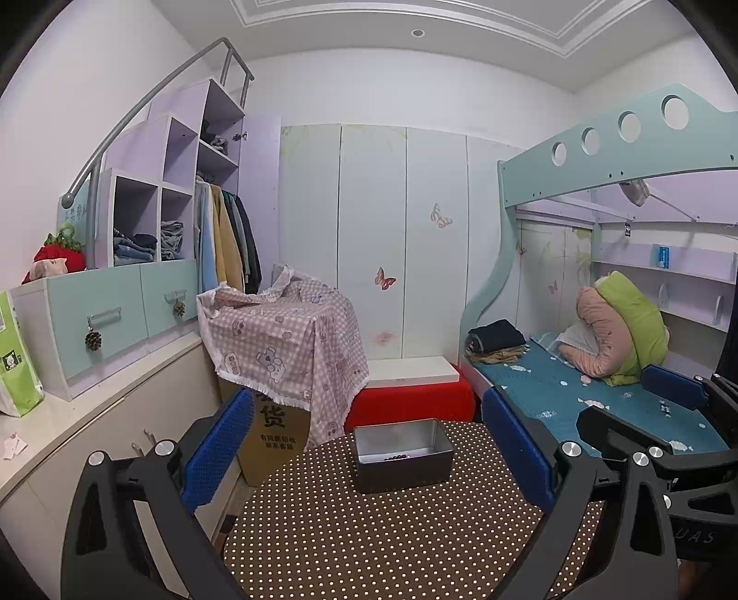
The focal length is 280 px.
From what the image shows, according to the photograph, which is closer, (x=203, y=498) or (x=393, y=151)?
(x=203, y=498)

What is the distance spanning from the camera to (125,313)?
2.007ft

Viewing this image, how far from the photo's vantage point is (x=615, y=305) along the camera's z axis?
1154mm

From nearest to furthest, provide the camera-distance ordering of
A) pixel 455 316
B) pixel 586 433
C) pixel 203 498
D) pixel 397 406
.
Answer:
pixel 203 498 < pixel 586 433 < pixel 397 406 < pixel 455 316

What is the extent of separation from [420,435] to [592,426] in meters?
0.408

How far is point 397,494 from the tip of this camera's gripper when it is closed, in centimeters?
33.9

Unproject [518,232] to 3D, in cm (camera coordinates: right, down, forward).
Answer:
(99.5, -51.9, 168.8)

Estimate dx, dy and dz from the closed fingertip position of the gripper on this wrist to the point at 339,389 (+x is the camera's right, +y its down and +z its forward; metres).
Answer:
(-0.124, 0.283, 0.977)

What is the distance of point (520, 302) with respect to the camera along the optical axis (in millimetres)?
1778

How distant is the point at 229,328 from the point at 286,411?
1.260ft

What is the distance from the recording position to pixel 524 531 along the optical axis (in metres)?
0.252

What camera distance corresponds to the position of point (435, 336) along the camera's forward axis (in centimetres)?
180.0

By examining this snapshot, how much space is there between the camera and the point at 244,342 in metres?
0.952

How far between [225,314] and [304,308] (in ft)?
1.058

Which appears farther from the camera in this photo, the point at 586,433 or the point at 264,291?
the point at 264,291

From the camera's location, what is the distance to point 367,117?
1517 mm

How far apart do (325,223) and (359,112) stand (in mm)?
778

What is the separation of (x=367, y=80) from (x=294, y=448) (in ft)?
7.115

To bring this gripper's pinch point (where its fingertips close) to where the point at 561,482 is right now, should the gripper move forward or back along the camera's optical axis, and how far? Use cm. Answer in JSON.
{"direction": "back", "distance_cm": 7.8}

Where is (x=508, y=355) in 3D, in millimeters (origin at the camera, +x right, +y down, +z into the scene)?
(802, 265, 1517)

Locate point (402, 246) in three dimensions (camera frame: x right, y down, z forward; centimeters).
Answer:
(19.2, -37.7, 168.2)

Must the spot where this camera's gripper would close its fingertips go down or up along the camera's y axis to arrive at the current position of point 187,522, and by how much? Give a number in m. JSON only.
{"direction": "down", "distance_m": 0.017}

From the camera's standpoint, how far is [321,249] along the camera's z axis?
1653 millimetres

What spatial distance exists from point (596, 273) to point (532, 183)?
1077 mm

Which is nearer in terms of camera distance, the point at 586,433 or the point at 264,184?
the point at 586,433

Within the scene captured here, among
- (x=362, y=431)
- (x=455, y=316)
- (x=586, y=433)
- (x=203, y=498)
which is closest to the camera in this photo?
(x=203, y=498)

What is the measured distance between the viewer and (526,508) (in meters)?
0.292
